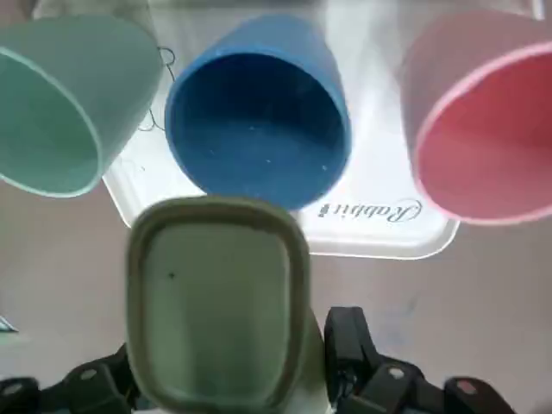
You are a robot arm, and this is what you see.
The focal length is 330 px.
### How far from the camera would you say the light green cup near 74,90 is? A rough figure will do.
14 cm.

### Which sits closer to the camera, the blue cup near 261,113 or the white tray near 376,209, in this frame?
The blue cup.

